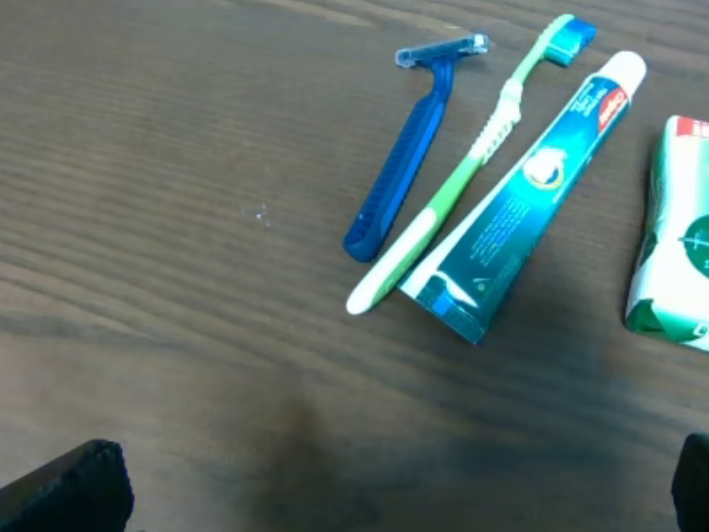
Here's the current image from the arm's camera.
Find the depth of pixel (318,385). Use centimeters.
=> Measured from the camera, pixel (318,385) is 19.7cm away.
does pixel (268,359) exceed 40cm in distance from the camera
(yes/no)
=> no
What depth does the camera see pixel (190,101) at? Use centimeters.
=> Pixel (190,101) is at a depth of 26.8cm.
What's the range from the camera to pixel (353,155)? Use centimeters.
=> The z-distance from the camera to pixel (353,155) is 24.6cm.
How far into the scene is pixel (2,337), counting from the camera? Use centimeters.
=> Seen from the camera, pixel (2,337) lies at a depth of 21.4cm.
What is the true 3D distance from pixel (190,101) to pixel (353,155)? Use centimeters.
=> Measured point to point, pixel (190,101) and pixel (353,155) are 8.3cm apart.
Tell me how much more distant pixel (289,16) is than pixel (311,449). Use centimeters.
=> Subtracting the depth of pixel (311,449) from that of pixel (289,16) gives 10.8cm.
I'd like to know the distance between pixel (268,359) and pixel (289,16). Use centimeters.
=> Pixel (289,16) lies at a distance from pixel (268,359) of about 18.4cm.
